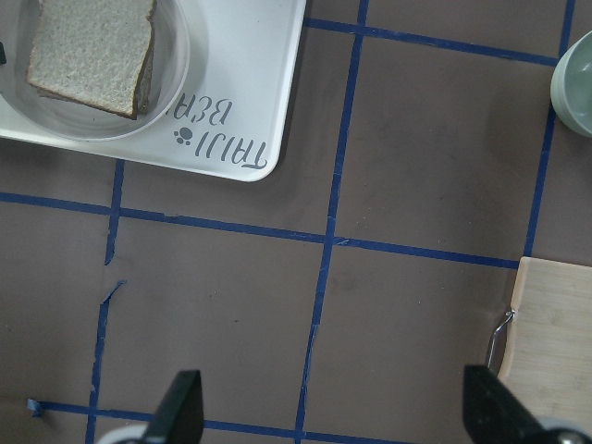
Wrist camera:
Tell me the horizontal and vertical moves to align the end effector with the plate @ column 72, row 120.
left: 10 inches, then up: 5 inches
what move, relative to the hand itself, reaches the bread @ column 91, row 55
left: 9 inches, then up: 8 inches, then forward: 12 inches
How much further along its pointing direction must the tool tip go to reach the level of the plate @ column 72, row 120?
13 inches
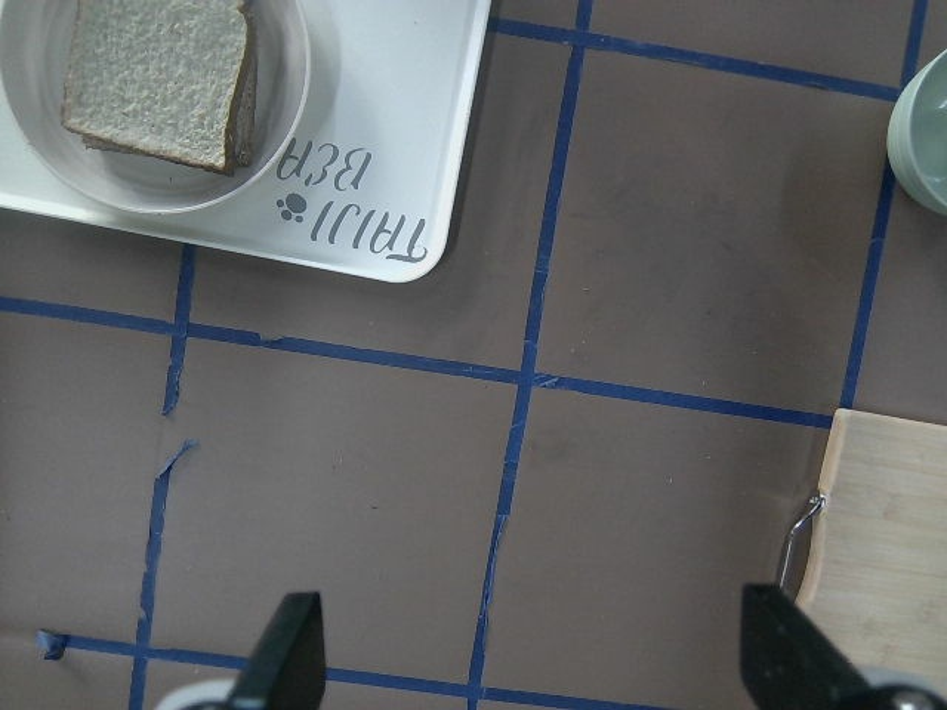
Tell me the horizontal and vertical moves to align the end effector with the bread @ column 163, row 70.
left: 8 inches, then up: 8 inches
what move, relative to the hand itself, reaches the plate @ column 136, row 184
left: 10 inches, then up: 5 inches, then forward: 13 inches
How much further along its pointing direction must the tool tip go to reach the level of the bread @ column 163, row 70?
11 inches
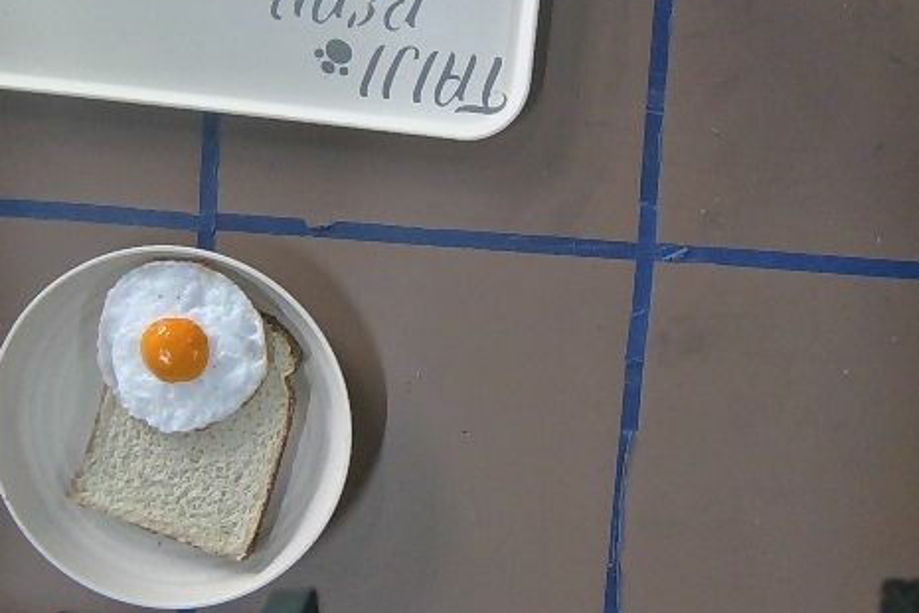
How much further along its pointing direction must the tool tip go to reach the level of the plate @ column 44, row 380?
14 inches
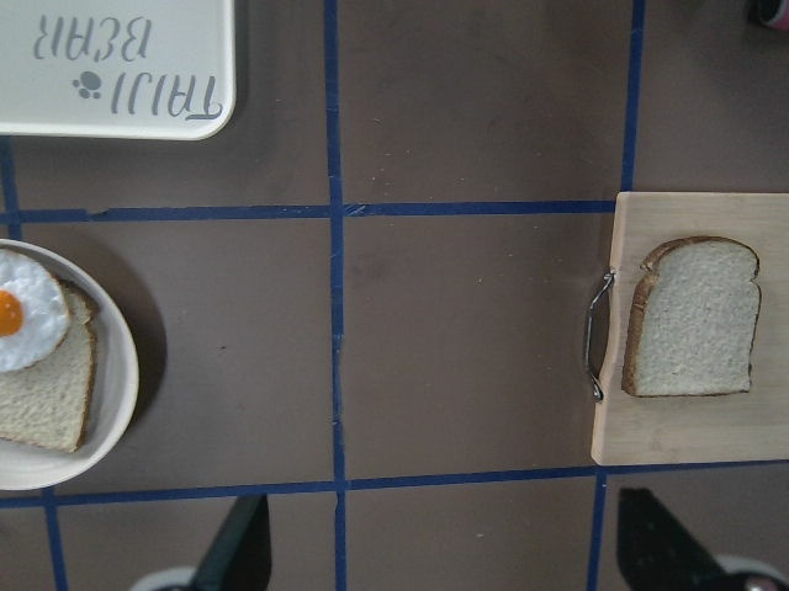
How much further along its pointing direction must the tool tip go to reach the level of the bread @ column 697, row 298?
12 inches
